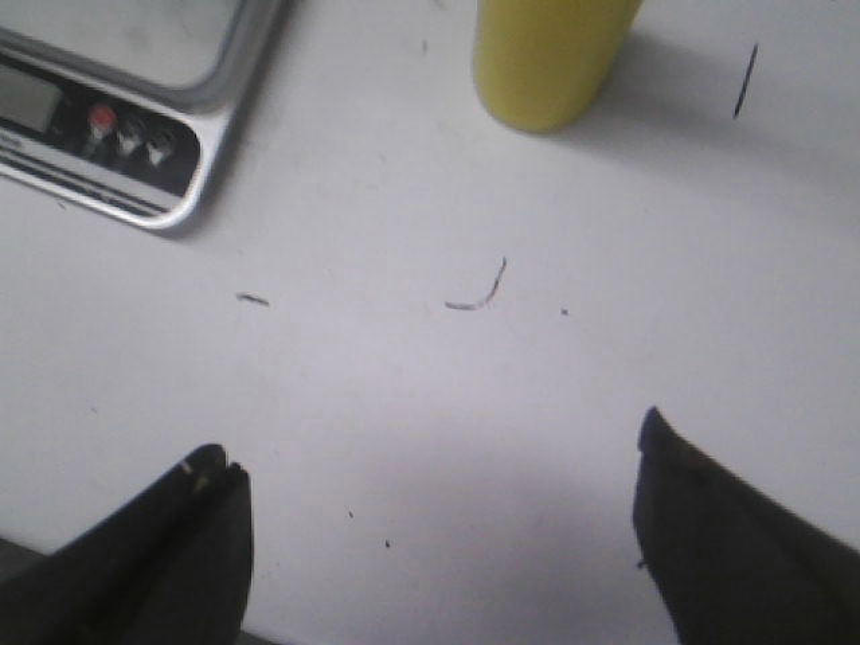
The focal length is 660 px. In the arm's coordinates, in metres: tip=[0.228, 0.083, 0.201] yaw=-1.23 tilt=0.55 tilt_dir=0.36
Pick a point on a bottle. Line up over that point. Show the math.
Bottle: pixel (544, 53)
Spot straight below the gripper: (445, 455)
Error right in the image ~ 0.042 m
Error up in the image ~ 0.153 m
Image right, in the arm's axes = (cos(yaw), sin(yaw)) = (cos(-1.23), sin(-1.23)) = (0.334, -0.942)
Image up, in the arm's axes = (-sin(yaw), cos(yaw)) = (0.942, 0.334)
Move = error right * image right + error up * image up = 0.042 * (0.334, -0.942) + 0.153 * (0.942, 0.334) = (0.158, 0.012) m
Target = tip + move = (0.228, 0.083) + (0.158, 0.012) = (0.386, 0.095) m
Distance to move = sqrt(0.158**2 + 0.012**2) = 0.158 m
Lined up before the move (within 0.02 m)? 0.158 >= 0.02, so no
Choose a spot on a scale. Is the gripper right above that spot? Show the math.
Scale: pixel (124, 90)
Spot straight below the gripper: (445, 455)
Error right in the image ~ -0.142 m
Error up in the image ~ 0.166 m
Image right, in the arm's axes = (cos(yaw), sin(yaw)) = (cos(-1.23), sin(-1.23)) = (0.334, -0.942)
Image up, in the arm's axes = (-sin(yaw), cos(yaw)) = (0.942, 0.334)
Move = error right * image right + error up * image up = -0.142 * (0.334, -0.942) + 0.166 * (0.942, 0.334) = (0.109, 0.189) m
Target = tip + move = (0.228, 0.083) + (0.109, 0.189) = (0.337, 0.272) m
Distance to move = sqrt(0.109**2 + 0.189**2) = 0.218 m
Lined up (within 0.02 m)? 0.218 >= 0.02, so no
